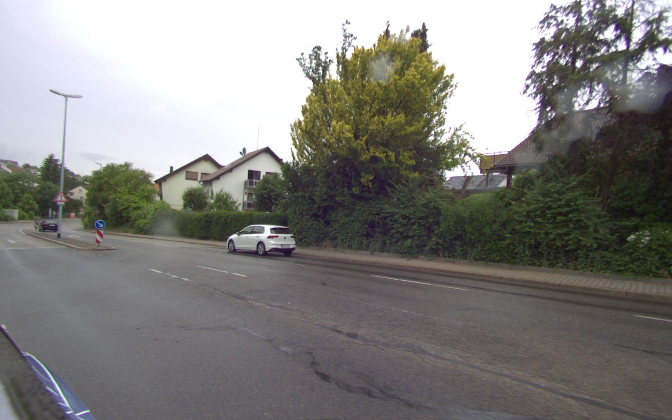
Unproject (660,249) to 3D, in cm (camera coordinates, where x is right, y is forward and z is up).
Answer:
(935, 991, -112)

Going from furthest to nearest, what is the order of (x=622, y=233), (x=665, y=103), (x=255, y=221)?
(x=255, y=221), (x=622, y=233), (x=665, y=103)

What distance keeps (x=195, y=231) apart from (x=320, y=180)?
15.9 meters

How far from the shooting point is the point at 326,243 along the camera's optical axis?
63.5 ft

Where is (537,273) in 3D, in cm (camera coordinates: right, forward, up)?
(684, 1153, -206)

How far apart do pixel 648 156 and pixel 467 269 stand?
719 cm

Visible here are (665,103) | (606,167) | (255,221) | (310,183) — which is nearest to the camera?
(665,103)

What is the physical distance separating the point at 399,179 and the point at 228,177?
3455 centimetres

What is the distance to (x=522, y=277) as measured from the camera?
421 inches

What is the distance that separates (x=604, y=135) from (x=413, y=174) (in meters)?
6.80

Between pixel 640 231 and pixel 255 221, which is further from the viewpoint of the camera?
pixel 255 221

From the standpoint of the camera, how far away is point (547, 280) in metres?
10.1

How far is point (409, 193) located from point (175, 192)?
51484 millimetres

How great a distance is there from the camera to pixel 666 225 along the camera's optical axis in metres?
10.2

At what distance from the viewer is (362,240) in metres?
17.8

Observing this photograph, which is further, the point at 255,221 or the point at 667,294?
the point at 255,221

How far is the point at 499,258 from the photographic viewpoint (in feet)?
42.3

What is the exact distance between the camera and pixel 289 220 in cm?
2179

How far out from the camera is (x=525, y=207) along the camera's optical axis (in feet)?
41.0

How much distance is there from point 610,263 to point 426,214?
20.9 feet

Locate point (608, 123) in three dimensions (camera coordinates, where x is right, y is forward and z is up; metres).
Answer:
(8.96, 11.27, 2.68)

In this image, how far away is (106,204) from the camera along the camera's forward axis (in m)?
49.3

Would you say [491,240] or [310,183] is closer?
[491,240]
